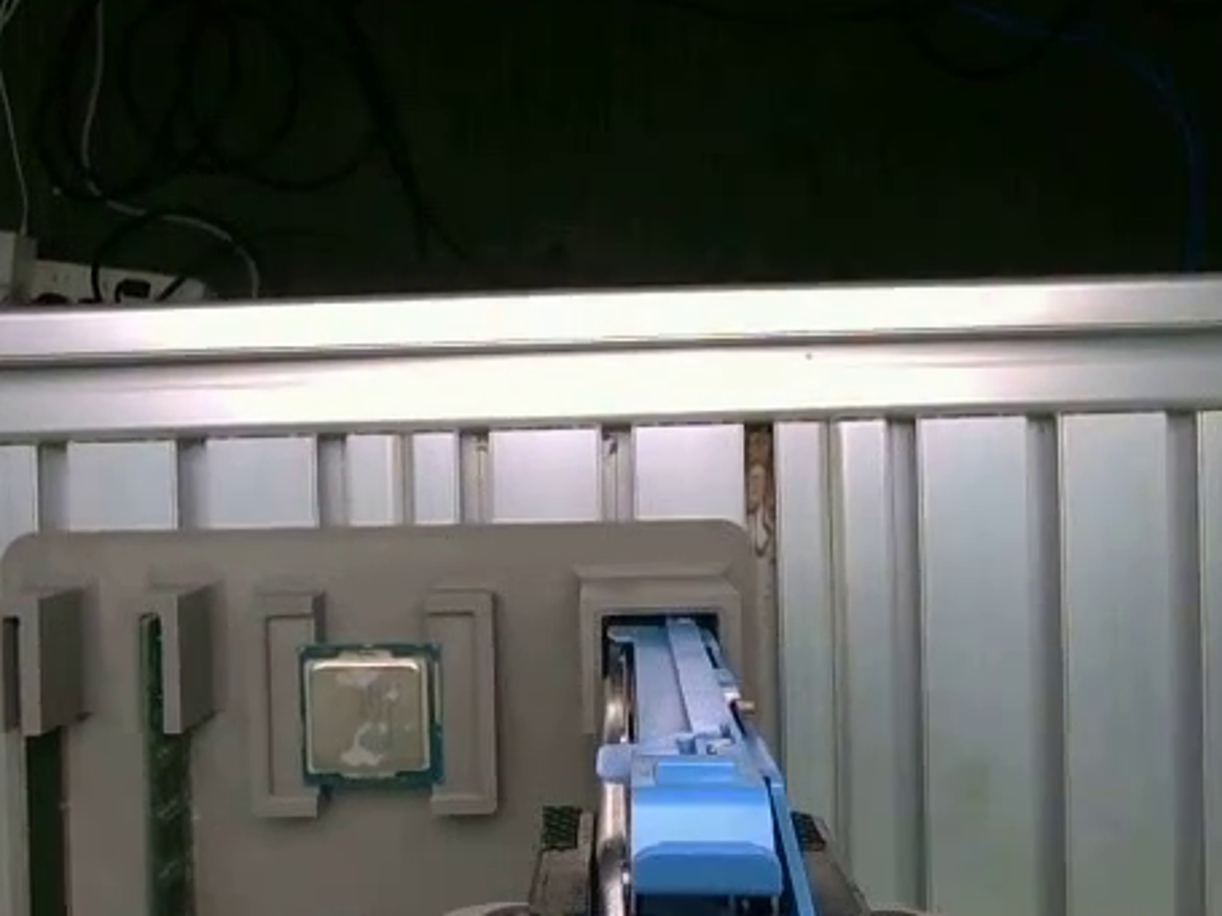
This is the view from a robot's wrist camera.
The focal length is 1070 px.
The camera depth at the small square chip near <374, 729> is 28 centimetres.
The span of the small square chip near <374, 729> from edge to edge is 3 centimetres.
